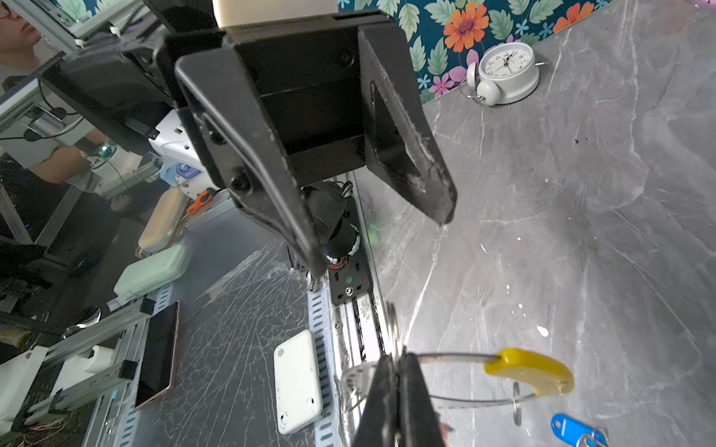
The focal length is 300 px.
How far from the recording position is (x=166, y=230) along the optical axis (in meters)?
0.82

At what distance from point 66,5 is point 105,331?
0.58 m

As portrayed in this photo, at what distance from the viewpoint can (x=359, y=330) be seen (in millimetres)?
469

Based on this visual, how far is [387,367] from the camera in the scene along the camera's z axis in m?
0.09

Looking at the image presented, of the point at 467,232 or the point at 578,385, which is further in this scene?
the point at 467,232

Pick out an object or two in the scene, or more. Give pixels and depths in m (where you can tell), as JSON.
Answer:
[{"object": "blue-tag key", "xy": [579, 433], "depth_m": 0.295}, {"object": "keyring", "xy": [457, 357]}, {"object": "counter", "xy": [643, 217], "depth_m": 0.347}]

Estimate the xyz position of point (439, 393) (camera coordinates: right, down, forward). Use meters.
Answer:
(0.103, 0.195, 0.378)

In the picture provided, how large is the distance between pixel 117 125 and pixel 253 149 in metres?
0.39

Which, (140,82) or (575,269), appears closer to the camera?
(140,82)

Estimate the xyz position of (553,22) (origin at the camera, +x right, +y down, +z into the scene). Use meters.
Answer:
(0.460, -0.443, 0.623)

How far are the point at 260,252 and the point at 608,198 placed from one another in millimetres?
615

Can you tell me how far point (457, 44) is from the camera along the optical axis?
0.64 meters

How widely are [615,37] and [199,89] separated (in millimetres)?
733

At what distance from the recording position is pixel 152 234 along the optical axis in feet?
2.69

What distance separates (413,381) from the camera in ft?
0.26

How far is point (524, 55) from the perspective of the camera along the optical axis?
517 mm

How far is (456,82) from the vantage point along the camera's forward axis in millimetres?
704

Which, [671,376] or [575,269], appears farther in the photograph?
[575,269]
